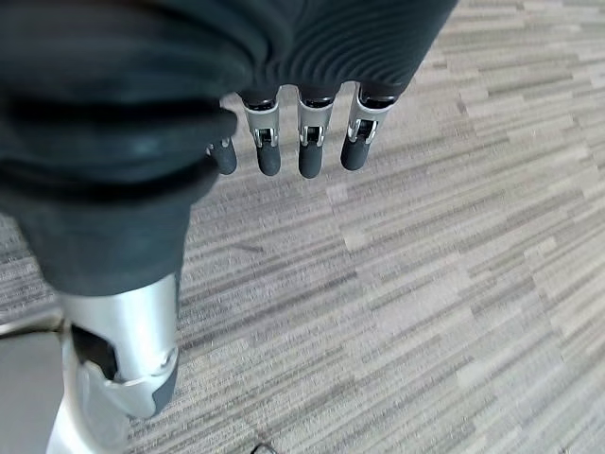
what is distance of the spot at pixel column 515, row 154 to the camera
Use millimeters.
I'd say 751 millimeters.

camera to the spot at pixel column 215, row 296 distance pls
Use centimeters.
46.5 centimeters.

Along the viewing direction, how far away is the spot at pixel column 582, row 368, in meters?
Its depth is about 0.694 meters.

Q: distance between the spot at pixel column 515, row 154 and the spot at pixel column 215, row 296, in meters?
Just about 0.803 meters.

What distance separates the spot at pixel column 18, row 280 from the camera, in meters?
About 0.387 meters.

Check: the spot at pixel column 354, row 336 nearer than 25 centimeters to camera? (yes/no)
No.

